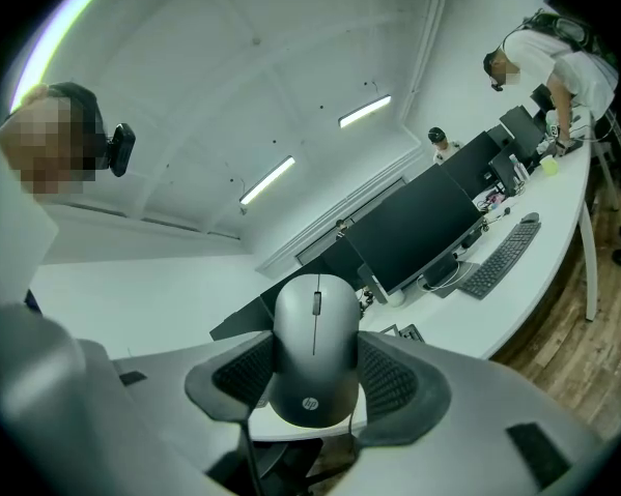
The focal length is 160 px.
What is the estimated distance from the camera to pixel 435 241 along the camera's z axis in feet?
1.650

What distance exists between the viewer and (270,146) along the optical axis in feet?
8.537

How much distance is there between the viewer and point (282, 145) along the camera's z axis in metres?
2.725

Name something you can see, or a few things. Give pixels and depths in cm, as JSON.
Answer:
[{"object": "grey mouse", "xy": [315, 345], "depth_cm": 9.6}]

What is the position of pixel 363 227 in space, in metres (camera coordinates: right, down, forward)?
(0.217, -0.086, 0.616)

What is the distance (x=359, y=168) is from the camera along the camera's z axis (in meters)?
3.453

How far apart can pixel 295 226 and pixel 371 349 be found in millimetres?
3729

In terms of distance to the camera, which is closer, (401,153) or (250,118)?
(250,118)

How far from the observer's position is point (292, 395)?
0.084 metres

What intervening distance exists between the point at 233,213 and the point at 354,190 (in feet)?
9.306

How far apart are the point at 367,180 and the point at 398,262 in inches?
130.32

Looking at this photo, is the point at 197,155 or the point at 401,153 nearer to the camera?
the point at 197,155

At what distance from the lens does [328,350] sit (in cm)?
9.5

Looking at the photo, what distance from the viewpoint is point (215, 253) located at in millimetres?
2961

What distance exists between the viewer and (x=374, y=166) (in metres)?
3.362

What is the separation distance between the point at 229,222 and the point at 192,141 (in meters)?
2.110

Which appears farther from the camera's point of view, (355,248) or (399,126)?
(399,126)

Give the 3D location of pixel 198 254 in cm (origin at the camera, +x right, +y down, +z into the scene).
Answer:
(-207.7, 10.8, 256.0)
